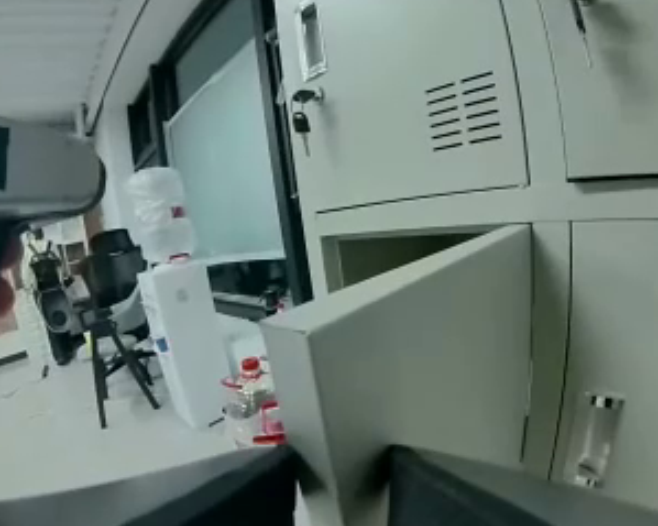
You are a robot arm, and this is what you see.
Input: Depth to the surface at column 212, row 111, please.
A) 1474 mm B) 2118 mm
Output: B
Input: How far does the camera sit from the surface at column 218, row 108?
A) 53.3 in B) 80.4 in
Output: B
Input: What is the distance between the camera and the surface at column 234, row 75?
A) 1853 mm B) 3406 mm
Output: A
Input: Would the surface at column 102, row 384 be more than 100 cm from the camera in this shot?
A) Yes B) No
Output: A
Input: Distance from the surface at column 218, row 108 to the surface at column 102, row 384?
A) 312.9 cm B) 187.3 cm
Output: B
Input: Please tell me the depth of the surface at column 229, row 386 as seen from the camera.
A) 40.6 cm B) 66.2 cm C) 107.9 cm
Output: C
